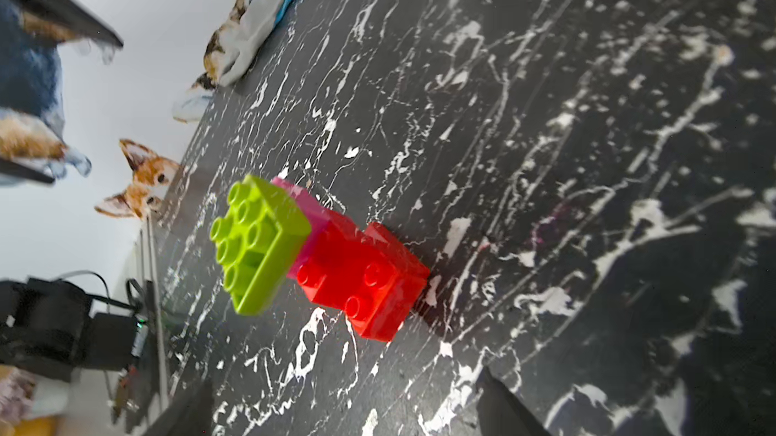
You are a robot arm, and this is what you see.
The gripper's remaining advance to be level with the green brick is 38 millimeters.
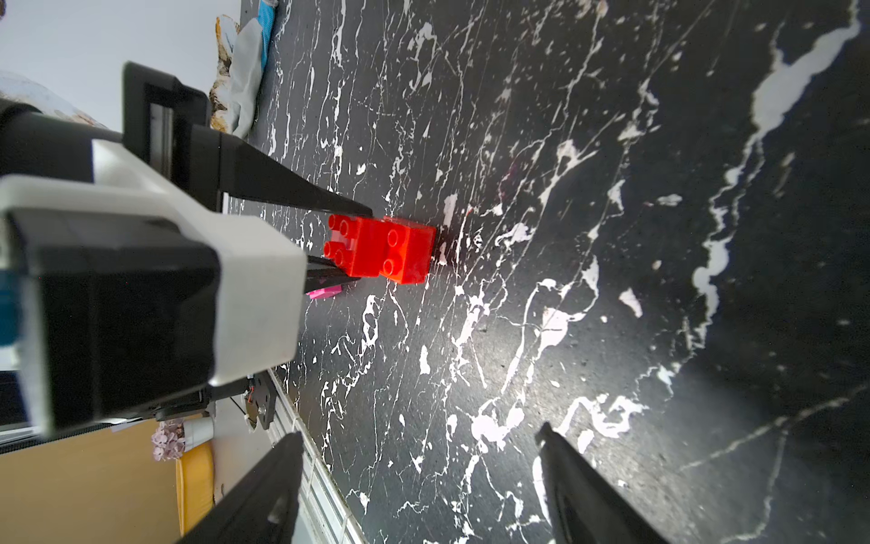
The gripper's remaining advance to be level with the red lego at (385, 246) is 100 millimeters.
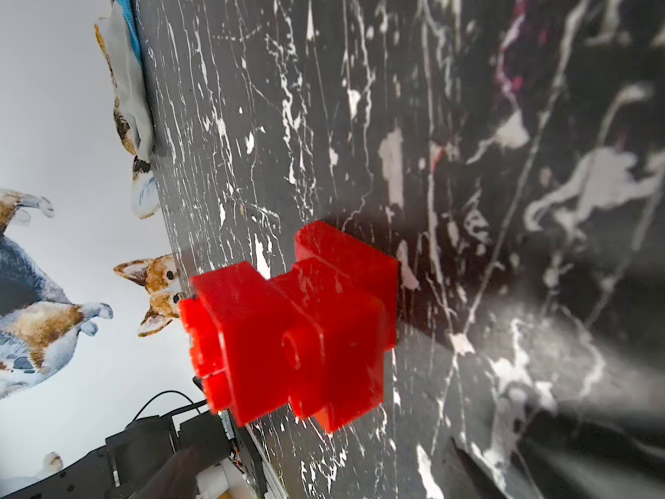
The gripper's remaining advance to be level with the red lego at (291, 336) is 13 millimeters.
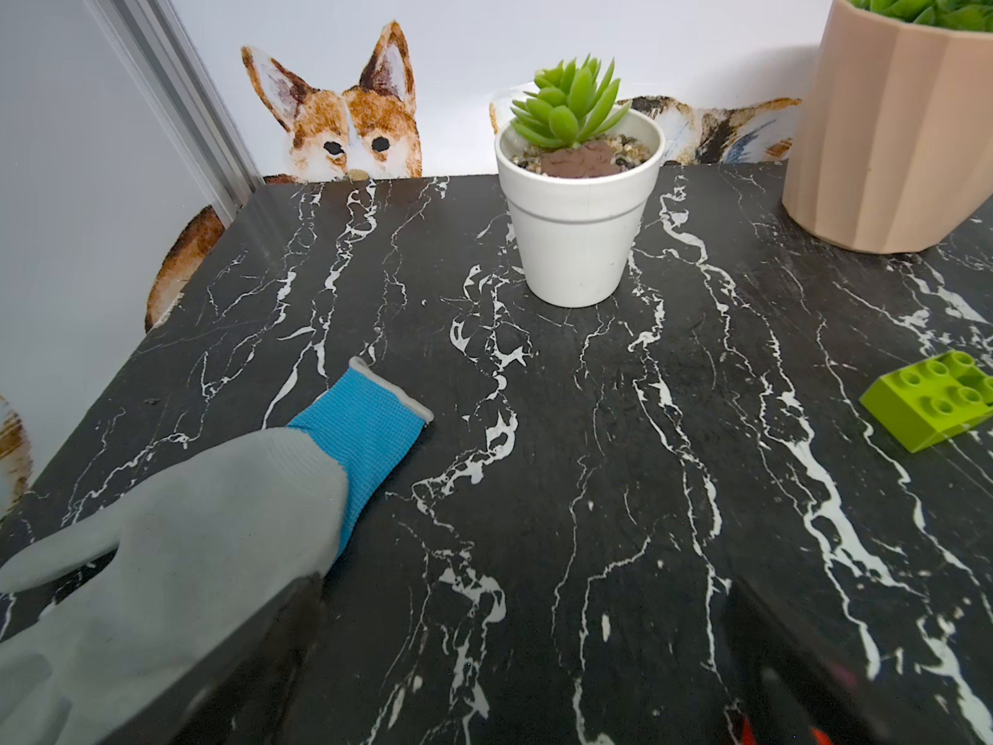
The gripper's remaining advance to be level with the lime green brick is 102 millimeters.
